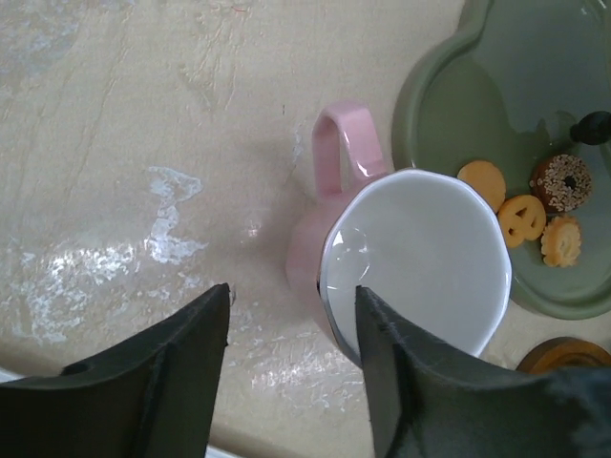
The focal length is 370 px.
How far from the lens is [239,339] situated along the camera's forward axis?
237 mm

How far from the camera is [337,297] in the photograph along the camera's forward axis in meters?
0.231

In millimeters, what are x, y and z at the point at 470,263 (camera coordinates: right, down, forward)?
(70, 14, 163)

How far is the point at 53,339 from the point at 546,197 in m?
0.340

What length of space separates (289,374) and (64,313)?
140 millimetres

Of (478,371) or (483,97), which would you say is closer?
(478,371)

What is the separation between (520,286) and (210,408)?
0.242m

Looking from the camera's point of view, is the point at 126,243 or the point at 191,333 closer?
the point at 191,333

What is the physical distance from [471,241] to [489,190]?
127 millimetres

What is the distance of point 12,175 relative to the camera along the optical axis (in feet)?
0.674

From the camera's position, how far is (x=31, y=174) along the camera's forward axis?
0.681ft

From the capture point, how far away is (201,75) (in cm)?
22.8

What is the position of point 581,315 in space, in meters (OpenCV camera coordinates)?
(0.211, 0.065, 0.287)

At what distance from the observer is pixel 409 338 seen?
0.091 m

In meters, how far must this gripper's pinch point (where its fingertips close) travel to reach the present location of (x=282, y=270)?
0.094

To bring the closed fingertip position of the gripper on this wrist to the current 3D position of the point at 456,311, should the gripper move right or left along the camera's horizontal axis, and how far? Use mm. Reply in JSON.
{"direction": "right", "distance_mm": 73}

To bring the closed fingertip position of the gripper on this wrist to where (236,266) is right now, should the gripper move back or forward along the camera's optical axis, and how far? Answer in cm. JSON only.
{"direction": "forward", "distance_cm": 8.7}

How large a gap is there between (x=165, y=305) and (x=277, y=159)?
114 mm

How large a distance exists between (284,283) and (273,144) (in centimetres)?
9.0

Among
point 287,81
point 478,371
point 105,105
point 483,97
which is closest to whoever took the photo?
point 478,371

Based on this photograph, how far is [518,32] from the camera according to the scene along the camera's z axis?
270mm

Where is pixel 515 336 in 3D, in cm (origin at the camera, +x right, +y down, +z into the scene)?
(15.8, 8.1, 28.7)

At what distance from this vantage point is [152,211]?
0.732ft

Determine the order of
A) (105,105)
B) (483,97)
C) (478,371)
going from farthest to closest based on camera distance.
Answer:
(483,97)
(105,105)
(478,371)

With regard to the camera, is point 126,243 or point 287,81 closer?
point 126,243

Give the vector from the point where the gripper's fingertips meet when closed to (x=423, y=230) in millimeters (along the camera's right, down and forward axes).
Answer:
(62, -25, 31)

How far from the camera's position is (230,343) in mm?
235
